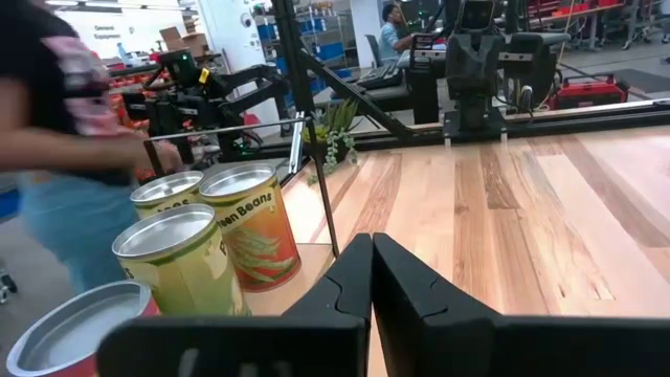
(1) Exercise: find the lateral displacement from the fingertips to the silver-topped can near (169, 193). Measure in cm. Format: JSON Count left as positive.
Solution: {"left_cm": 16.4}
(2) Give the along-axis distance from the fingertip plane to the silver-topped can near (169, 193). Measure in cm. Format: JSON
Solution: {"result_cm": 18.8}
